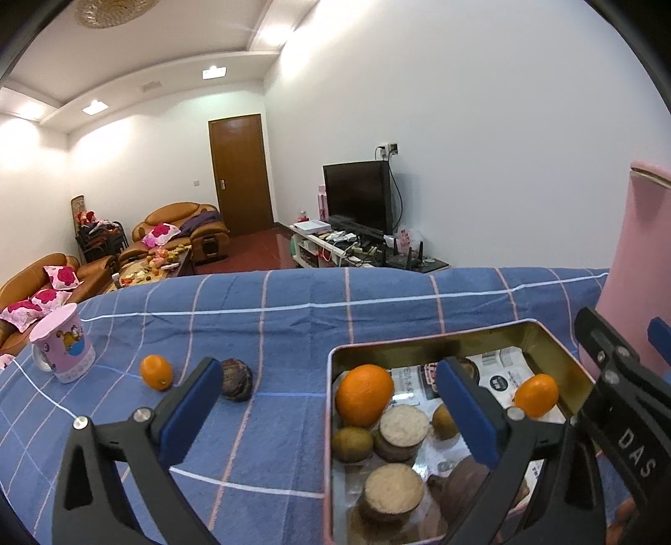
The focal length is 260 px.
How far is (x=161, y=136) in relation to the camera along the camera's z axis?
291.7cm

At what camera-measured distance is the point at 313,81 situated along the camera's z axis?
194.1 centimetres

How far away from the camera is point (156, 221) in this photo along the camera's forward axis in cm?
303.3

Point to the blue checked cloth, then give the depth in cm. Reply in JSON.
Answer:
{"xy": [294, 318], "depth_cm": 25.1}

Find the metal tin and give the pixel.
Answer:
[549,339]

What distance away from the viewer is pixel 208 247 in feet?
9.703

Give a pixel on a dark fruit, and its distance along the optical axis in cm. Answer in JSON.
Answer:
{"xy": [236, 380], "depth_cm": 20.1}

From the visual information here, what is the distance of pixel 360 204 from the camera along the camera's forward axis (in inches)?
64.14

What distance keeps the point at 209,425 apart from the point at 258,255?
312.8 centimetres

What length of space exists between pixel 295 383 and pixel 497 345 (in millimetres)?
195

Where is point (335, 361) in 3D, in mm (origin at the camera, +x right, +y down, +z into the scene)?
(6, 58, 193)

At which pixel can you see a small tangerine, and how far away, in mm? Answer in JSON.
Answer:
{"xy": [156, 372], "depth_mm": 204}

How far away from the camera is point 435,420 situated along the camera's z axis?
15.0cm

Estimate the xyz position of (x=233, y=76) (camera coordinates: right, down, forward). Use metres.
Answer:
(-1.501, -3.359, 2.856)

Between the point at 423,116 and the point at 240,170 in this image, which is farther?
the point at 240,170

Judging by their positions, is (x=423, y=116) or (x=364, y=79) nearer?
(x=423, y=116)

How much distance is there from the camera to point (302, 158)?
2683 millimetres

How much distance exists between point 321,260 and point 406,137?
1114 millimetres

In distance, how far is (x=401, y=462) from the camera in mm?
139

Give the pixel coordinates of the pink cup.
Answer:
(63, 343)

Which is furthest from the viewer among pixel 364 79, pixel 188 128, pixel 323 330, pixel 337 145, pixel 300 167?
pixel 188 128

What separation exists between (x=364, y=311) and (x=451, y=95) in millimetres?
1256
